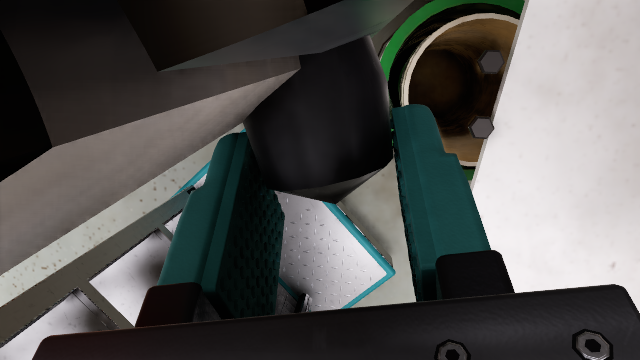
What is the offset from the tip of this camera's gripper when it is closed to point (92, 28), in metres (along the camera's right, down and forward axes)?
(-0.015, -0.004, -0.110)

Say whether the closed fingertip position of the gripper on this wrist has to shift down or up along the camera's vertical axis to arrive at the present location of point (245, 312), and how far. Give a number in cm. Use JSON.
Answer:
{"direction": "down", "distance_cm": 3.3}

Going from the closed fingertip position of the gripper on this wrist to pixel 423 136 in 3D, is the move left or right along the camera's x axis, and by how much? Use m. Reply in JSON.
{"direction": "right", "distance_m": 0.021}

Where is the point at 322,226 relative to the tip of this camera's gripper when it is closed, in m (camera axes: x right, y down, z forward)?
(0.003, 0.127, 1.003)

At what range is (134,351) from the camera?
6.9 cm

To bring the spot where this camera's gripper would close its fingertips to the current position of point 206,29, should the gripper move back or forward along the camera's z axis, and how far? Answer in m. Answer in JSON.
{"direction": "back", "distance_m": 0.105}

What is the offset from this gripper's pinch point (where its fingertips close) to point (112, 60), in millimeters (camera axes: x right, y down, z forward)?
(-14, -3, -109)

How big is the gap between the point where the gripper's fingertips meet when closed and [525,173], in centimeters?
34.6

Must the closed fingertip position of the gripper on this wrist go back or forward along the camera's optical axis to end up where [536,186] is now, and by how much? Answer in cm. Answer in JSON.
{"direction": "forward", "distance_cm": 28.7}

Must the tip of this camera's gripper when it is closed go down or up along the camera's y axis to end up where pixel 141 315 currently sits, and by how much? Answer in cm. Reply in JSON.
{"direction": "down", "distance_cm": 2.9}

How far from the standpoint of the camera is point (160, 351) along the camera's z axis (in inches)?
2.69

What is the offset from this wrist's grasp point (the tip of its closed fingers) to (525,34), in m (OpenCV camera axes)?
(0.182, -0.128, 0.255)

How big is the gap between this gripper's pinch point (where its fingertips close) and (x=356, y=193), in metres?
1.122

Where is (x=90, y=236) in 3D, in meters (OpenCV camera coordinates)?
(-0.739, 0.182, 1.379)

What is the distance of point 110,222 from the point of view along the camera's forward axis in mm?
1359

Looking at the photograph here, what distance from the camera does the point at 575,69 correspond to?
389 mm

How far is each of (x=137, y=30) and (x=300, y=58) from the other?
0.260 feet

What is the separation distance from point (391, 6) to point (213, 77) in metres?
0.016

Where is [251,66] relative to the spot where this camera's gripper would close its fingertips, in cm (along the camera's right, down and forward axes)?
(-1.2, -1.0, -8.0)
